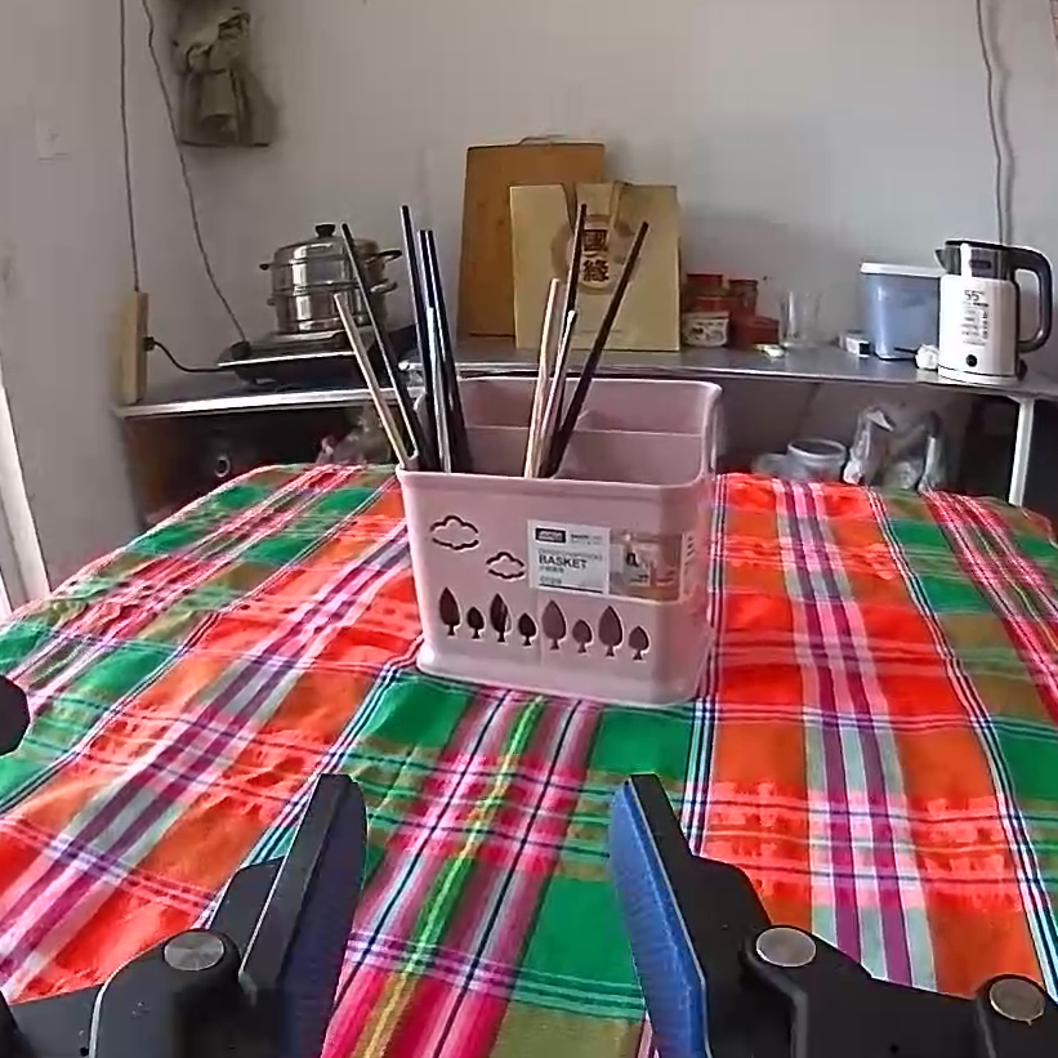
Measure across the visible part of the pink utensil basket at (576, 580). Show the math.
Physical span ≈ 14.4 cm
Edge pixels: (407, 531), (707, 544)
Apparent span = √((707 − 407)² + (544 − 531)²) = 300 px
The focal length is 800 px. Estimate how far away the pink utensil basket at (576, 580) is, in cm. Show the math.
Depth = focal length × physical span / apparent span = 800 × 14.4 / 300 = 38.4 cm
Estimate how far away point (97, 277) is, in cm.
137.6
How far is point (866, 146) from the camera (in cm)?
132.6
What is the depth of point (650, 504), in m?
0.333
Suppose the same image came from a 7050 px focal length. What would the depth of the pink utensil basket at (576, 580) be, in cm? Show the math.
Depth = focal length × physical span / apparent span = 7050 × 14.4 / 300 = 338.4 cm
